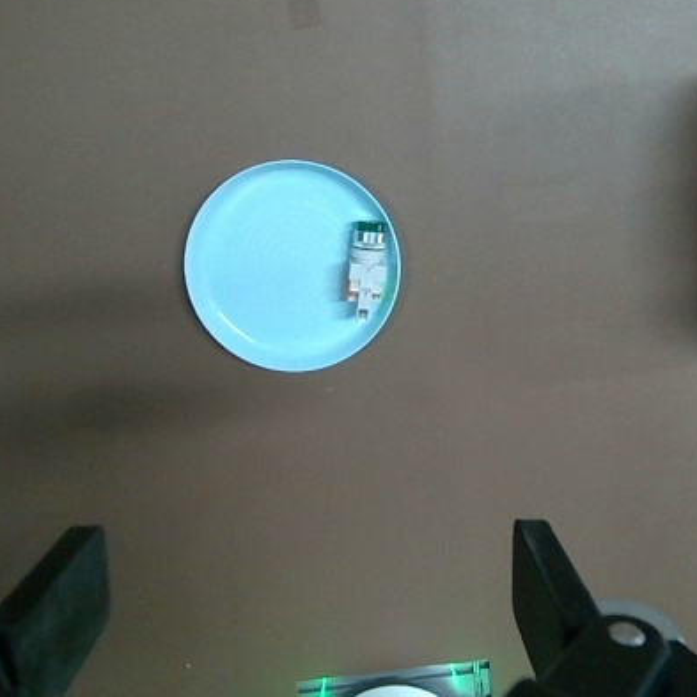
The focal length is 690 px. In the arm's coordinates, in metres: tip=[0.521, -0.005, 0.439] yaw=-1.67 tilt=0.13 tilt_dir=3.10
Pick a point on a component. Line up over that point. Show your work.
Component: pixel (368, 268)
Where the gripper would land: (340, 240)
Offset right in the image ≈ 0.023 m
Offset up in the image ≈ -0.020 m
Image right, in the arm's axes = (cos(yaw), sin(yaw)) = (cos(-1.67), sin(-1.67)) = (-0.099, -0.995)
Image up, in the arm's axes = (-sin(yaw), cos(yaw)) = (0.995, -0.099)
Move = offset right × image right + offset up × image up = 0.023 × (-0.099, -0.995) + (-0.020) × (0.995, -0.099) = (-0.022, -0.021) m
Goal = tip + move = (0.521, -0.005) + (-0.022, -0.021) = (0.499, -0.026) m
Distance to move = √((-0.022)² + (-0.021)²) = 0.030 m
Lined up before moving (within 0.02 m)? 0.030 ≥ 0.02, so no
